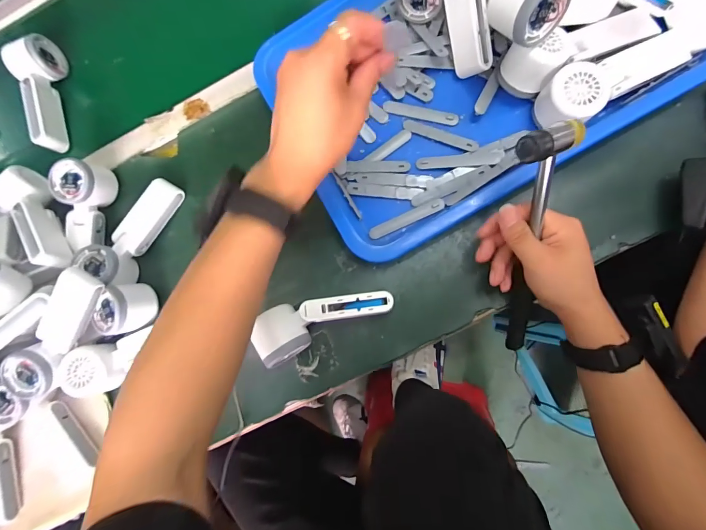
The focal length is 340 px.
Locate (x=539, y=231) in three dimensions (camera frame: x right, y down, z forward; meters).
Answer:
(0.174, -0.031, 0.321)

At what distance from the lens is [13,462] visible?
47.3 cm

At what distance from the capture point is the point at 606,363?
0.324 meters

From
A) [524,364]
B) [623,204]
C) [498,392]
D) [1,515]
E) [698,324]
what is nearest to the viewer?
[698,324]

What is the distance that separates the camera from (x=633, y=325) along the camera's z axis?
1.076ft

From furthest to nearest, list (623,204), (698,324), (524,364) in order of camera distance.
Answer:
1. (524,364)
2. (623,204)
3. (698,324)

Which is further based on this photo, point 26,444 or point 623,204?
point 26,444

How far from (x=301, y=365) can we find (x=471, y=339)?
83.5 centimetres

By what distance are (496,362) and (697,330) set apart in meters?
0.811

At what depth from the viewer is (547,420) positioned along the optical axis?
104.3 cm

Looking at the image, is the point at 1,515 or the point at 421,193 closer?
the point at 421,193

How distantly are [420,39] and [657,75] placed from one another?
26.6 centimetres

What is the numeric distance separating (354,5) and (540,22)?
0.242 metres

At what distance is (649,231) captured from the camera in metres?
0.370

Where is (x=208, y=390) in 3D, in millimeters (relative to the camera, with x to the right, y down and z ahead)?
(-102, 89, 243)

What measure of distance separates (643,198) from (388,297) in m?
0.302

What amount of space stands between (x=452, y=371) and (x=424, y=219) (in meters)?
0.886

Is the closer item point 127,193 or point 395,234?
point 395,234

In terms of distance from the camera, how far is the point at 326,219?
0.426 metres

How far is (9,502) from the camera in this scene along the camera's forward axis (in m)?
0.466

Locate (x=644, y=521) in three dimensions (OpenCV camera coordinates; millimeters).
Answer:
(281, 247, 330)

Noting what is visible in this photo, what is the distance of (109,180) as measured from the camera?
49.1 centimetres

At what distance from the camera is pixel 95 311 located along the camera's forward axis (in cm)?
42.2
